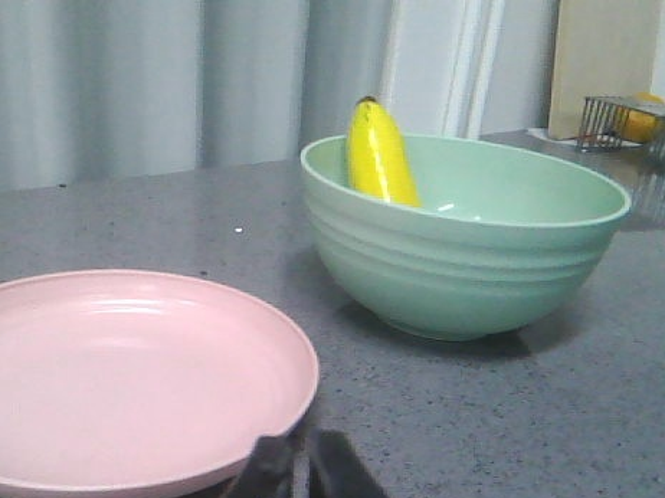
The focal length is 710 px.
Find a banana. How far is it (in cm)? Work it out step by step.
Location: (376, 154)
Endpoints: (347, 163), (404, 147)
Apparent size = sqrt((404 - 347)^2 + (163 - 147)^2) = 59 px
True size ≈ 3.9 cm
Distance from the camera = focal length * true size / apparent size = 710 * 3.9 / 59 = 46.9 cm
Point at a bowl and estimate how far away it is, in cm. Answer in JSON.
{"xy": [514, 226], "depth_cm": 34.6}
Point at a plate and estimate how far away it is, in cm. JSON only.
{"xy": [78, 389], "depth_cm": 35.4}
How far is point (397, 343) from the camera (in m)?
0.435
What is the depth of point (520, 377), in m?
0.414
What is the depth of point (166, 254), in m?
0.532
